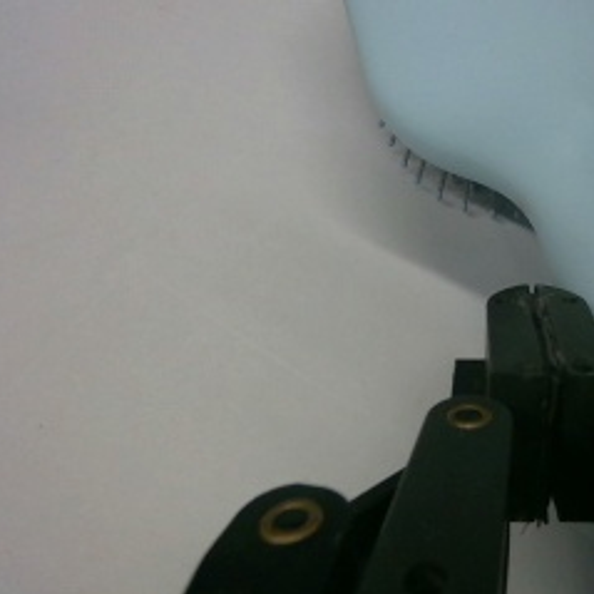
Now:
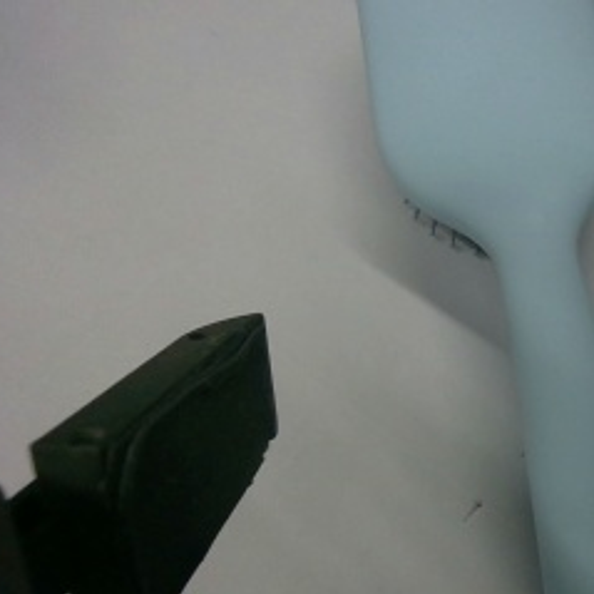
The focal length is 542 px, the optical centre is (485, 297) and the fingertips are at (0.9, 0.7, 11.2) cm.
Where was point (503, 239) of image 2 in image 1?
[534, 182]
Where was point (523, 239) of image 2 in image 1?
[559, 179]
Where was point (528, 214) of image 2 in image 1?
[561, 150]
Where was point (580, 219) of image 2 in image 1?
out of view
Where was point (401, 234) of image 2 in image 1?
[401, 205]
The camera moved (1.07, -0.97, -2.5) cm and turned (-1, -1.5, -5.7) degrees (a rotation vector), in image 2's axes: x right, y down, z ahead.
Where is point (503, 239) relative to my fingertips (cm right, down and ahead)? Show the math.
In image 1: (534, 182)
Lens distortion: small
With the camera's turn undone = (534, 182) rotated by (1, 1.5, 5.7) degrees = (560, 178)
Parallax in y = 178 - 239 = -61 px
Pixels from centre = 178 - 297 = -119 px
Depth = (focal length × move down - pixels from centre × move ahead) / parallax = (542 × (-0.97) - (-119) × (-2.5)) / (-61) = (-525.74 - 297.5) / (-61) = -823.24 / (-61) = 13.5 cm
Right of the camera = (x - centre x) × depth / focal length = (503 - 485) × 13.5 / 542 = 0.4 cm
Down from the camera = (y - centre y) × depth / focal length = (239 - 297) × 13.5 / 542 = -1.4 cm
Offset = (right, down, depth) - fingertips = (0.4, -1.4, 13.5) - (0.9, 0.7, 11.2) = (-0.5, -2.1, 2.3) cm
Between the fingers? no
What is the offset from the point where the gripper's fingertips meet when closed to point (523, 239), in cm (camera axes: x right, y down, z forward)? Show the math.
In image 1: (559, 179)
Lens distortion: small
With the camera's turn undone = (559, 179) rotated by (1, 1.5, 5.7) degrees = (586, 177)
Parallax in x = 586 - 523 = 63 px
Pixels from centre = 586 - 485 = 101 px
Depth = (focal length × move right - pixels from centre × move ahead) / parallax = (542 × 1.07 - 101 × (-2.5)) / 63 = (579.94 - (-252.5)) / 63 = 832.44 / 63 = 13.2 cm
Right of the camera = (x - centre x) × depth / focal length = (523 - 485) × 13.2 / 542 = 0.9 cm
Down from the camera = (y - centre y) × depth / focal length = (239 - 297) × 13.2 / 542 = -1.4 cm
Offset = (right, down, depth) - fingertips = (0.9, -1.4, 13.2) - (0.9, 0.7, 11.2) = (0.0, -2.1, 2.0) cm
Between the fingers? no
